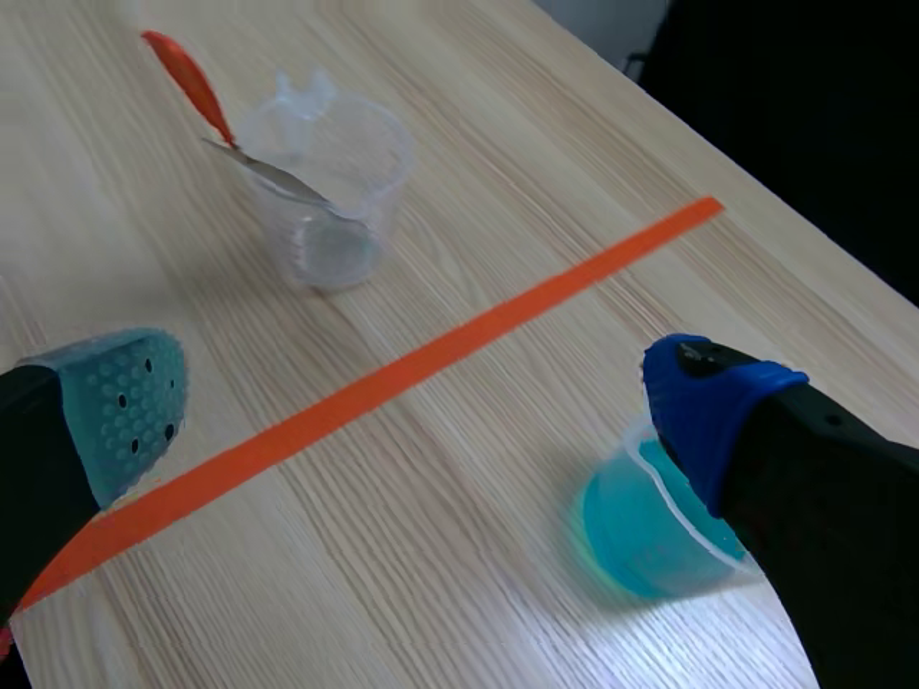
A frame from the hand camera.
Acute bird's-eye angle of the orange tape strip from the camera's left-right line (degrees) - 37°
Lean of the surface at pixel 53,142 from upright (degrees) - 90°
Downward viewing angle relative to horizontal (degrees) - 56°
